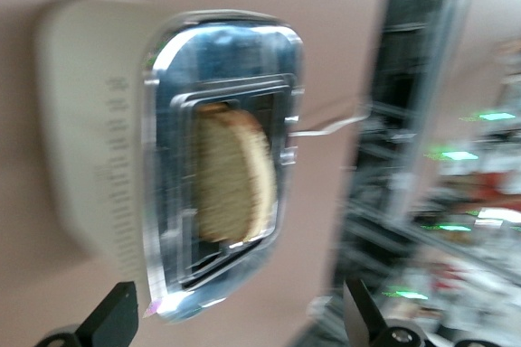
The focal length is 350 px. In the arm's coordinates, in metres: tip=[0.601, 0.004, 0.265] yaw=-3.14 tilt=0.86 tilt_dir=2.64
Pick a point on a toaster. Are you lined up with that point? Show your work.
Toaster: at (89, 148)
Where the gripper would land if lowered straight down: (122, 191)
Error right in the picture ≈ 0.001 m
Error up in the picture ≈ 0.015 m
Picture right, in the arm's axes = (cos(yaw), sin(yaw)) = (cos(-3.14), sin(-3.14)) = (-1.000, -0.002)
Picture up, in the arm's axes = (-sin(yaw), cos(yaw)) = (0.002, -1.000)
Move = error right × picture right + error up × picture up = 0.001 × (-1.000, -0.002) + 0.015 × (0.002, -1.000) = (-0.001, -0.015) m
Goal = tip + move = (0.601, 0.004) + (-0.001, -0.015) = (0.600, -0.011) m
Distance to move = √((-0.001)² + (-0.015)²) = 0.015 m
Lined up (within 0.02 m)? 0.015 < 0.02, so yes
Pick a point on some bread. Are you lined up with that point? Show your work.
Bread: at (234, 173)
Where the gripper would land if lowered straight down: (122, 191)
Error right in the picture ≈ 0.059 m
Error up in the picture ≈ 0.008 m
Picture right, in the arm's axes = (cos(yaw), sin(yaw)) = (cos(-3.14), sin(-3.14)) = (-1.000, -0.002)
Picture up, in the arm's axes = (-sin(yaw), cos(yaw)) = (0.002, -1.000)
Move = error right × picture right + error up × picture up = 0.059 × (-1.000, -0.002) + 0.008 × (0.002, -1.000) = (-0.059, -0.008) m
Goal = tip + move = (0.601, 0.004) + (-0.059, -0.008) = (0.542, -0.004) m
Distance to move = √((-0.059)² + (-0.008)²) = 0.060 m
Lined up (within 0.02 m)? 0.060 ≥ 0.02, so no
